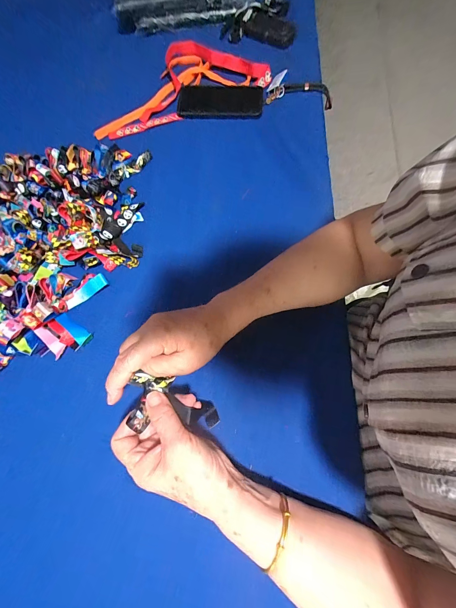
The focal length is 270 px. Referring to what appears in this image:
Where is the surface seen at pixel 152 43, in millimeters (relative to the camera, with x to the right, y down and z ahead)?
(-182, -629, 657)

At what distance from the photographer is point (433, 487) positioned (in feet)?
0.574

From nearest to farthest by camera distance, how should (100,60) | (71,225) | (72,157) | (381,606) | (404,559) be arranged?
(381,606)
(404,559)
(71,225)
(72,157)
(100,60)

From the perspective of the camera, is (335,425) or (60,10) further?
(60,10)

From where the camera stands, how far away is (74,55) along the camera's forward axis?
693 mm

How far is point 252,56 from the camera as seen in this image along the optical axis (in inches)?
24.86

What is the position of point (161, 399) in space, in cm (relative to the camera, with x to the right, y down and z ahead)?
(-7.1, 10.1, 28.9)

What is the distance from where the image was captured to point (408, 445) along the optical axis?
195mm

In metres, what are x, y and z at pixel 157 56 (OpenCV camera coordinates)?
(-0.178, -0.623, 0.685)

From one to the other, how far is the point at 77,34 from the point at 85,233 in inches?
24.01

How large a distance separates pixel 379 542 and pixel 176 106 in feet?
2.426

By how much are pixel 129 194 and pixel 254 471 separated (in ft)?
1.517

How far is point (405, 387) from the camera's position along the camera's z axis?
20.8 cm

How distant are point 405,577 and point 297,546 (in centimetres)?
10.7

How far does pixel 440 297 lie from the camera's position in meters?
0.192

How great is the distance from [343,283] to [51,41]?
900 millimetres

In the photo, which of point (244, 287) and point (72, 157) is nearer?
point (244, 287)

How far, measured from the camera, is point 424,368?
0.202 metres

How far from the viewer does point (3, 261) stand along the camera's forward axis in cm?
41.7

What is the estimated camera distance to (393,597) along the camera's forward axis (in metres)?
0.237

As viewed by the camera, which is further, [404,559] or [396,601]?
[404,559]

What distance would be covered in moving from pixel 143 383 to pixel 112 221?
285 millimetres

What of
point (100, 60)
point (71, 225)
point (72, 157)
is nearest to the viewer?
point (71, 225)
